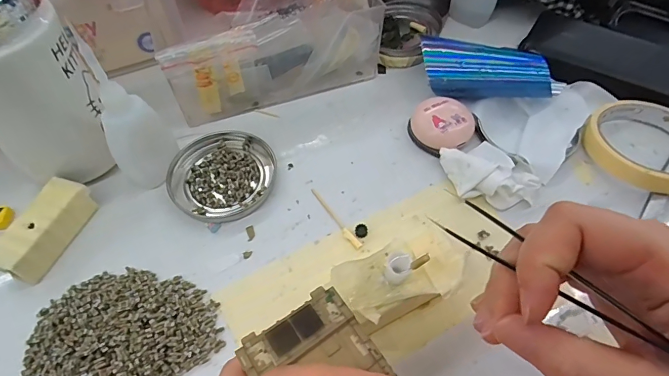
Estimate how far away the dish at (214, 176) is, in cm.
30.7
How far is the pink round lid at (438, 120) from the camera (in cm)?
32.4
